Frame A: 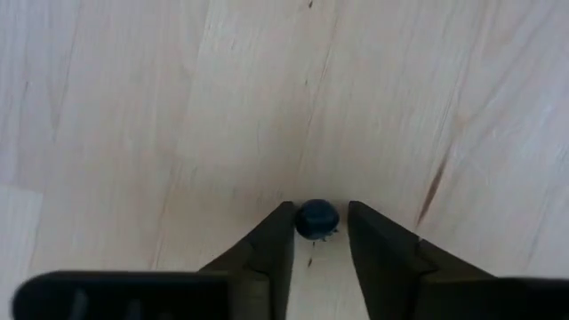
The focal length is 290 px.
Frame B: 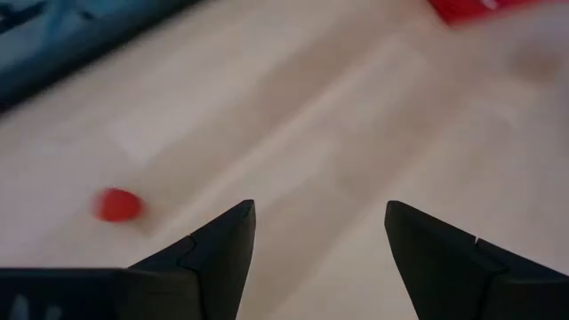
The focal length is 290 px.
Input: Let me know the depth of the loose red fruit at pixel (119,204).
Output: 18.8 cm
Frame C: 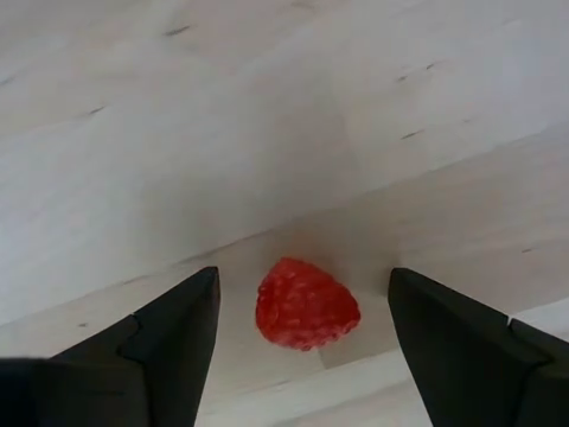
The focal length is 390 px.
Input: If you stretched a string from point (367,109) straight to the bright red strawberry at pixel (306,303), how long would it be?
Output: 5.3 cm
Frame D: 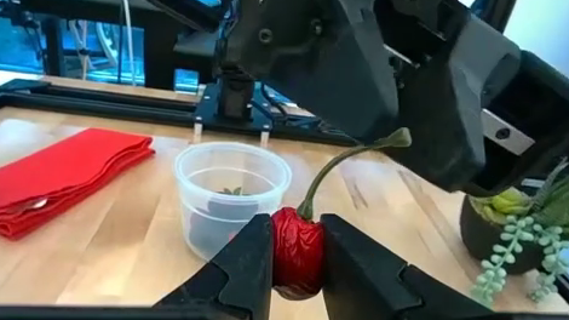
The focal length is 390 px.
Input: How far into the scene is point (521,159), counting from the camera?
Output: 18.8 cm
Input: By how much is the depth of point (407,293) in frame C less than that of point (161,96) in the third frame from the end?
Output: 13.8 cm
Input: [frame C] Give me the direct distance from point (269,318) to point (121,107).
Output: 6.9 cm
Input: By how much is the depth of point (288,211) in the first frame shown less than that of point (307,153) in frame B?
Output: 13.5 cm
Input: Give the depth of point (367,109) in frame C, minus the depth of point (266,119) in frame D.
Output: -54.8 cm
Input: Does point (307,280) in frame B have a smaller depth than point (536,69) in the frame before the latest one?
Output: No
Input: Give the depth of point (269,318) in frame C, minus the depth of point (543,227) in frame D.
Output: -27.7 cm
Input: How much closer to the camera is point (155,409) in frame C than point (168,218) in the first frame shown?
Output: 3.9 cm
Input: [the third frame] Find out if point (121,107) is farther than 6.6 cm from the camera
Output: Yes
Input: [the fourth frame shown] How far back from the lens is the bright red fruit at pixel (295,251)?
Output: 9.7 cm
